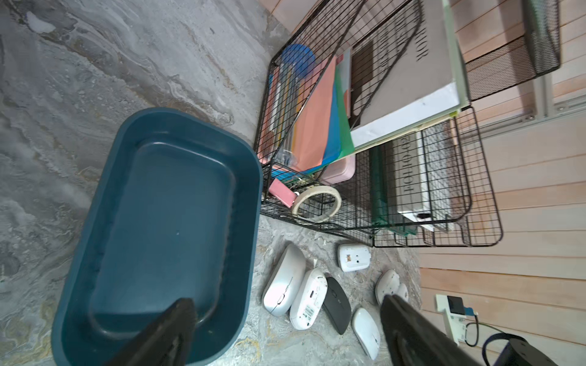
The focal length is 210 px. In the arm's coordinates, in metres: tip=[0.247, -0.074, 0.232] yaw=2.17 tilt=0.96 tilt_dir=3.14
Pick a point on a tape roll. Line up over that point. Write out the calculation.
Tape roll: at (322, 189)
Spot straight below the gripper: (178, 269)
Error right in the image ≈ 0.184 m
Error up in the image ≈ 0.109 m
Image right, in the arm's axes = (cos(yaw), sin(yaw)) = (cos(2.17), sin(2.17)) = (-0.564, 0.826)
Image up, in the arm's axes = (-sin(yaw), cos(yaw)) = (-0.826, -0.564)
Move = error right * image right + error up * image up = 0.184 * (-0.564, 0.826) + 0.109 * (-0.826, -0.564) = (-0.194, 0.091) m
Goal = tip + move = (0.247, -0.074) + (-0.194, 0.091) = (0.053, 0.017) m
Distance to move = sqrt((-0.194)^2 + 0.091^2) = 0.214 m
Lined up before moving (within 0.02 m)? 0.214 >= 0.02, so no
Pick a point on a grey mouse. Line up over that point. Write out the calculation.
Grey mouse: at (281, 290)
Spot straight below the gripper: (178, 269)
Error right in the image ≈ 0.148 m
Error up in the image ≈ -0.037 m
Image right, in the arm's axes = (cos(yaw), sin(yaw)) = (cos(2.17), sin(2.17)) = (-0.564, 0.826)
Image up, in the arm's axes = (-sin(yaw), cos(yaw)) = (-0.826, -0.564)
Move = error right * image right + error up * image up = 0.148 * (-0.564, 0.826) + (-0.037) * (-0.826, -0.564) = (-0.053, 0.143) m
Goal = tip + move = (0.247, -0.074) + (-0.053, 0.143) = (0.194, 0.069) m
Distance to move = sqrt((-0.053)^2 + 0.143^2) = 0.153 m
Lined up before moving (within 0.02 m)? 0.153 >= 0.02, so no
